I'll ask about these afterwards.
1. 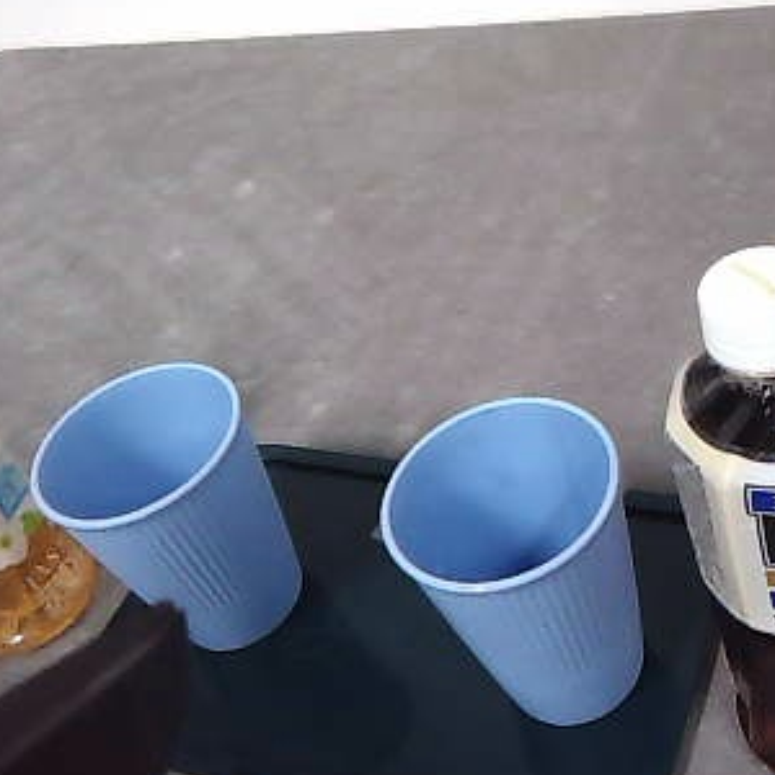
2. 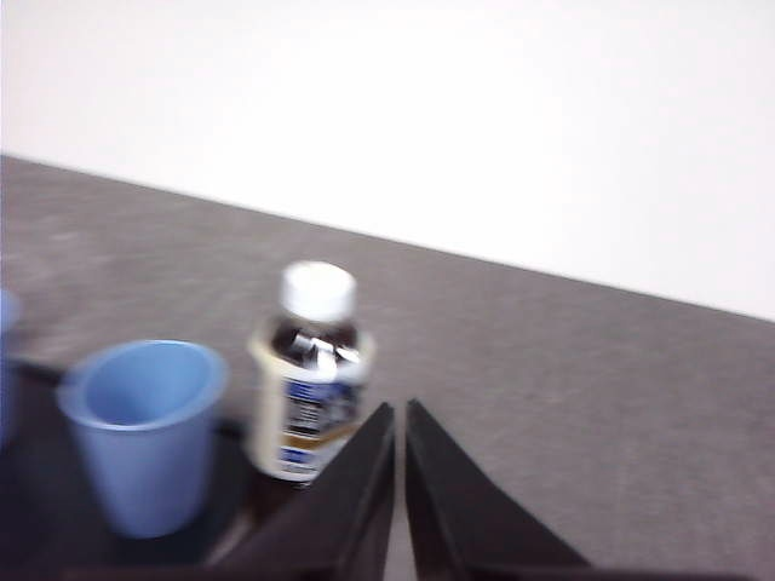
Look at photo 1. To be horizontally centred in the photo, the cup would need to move right.
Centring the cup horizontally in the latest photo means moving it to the right.
